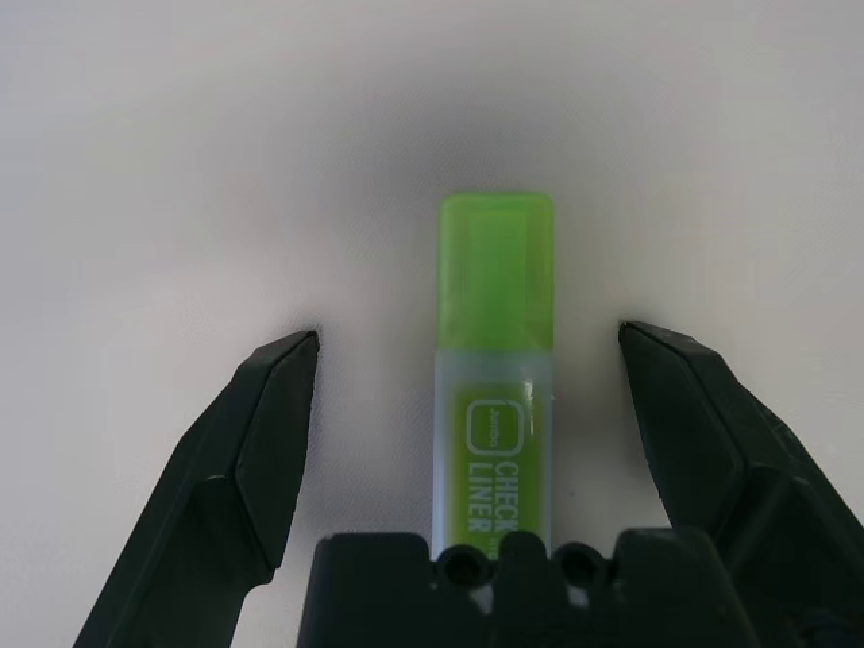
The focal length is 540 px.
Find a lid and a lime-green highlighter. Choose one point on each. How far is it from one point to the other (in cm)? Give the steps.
Lid: at (496, 235), depth ≈ 11.3 cm
Lime-green highlighter: at (493, 361), depth ≈ 11.1 cm
Gap across the image ≈ 2.6 cm
Depth gap = 11.3 − 11.1 = 0.2 cm
Total distance = √(gap across the image² + depth gap²) = √(2.6² + 0.2²) = 2.6 cm
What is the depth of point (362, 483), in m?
0.119
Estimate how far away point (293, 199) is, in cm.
12.3
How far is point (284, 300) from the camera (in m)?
0.122
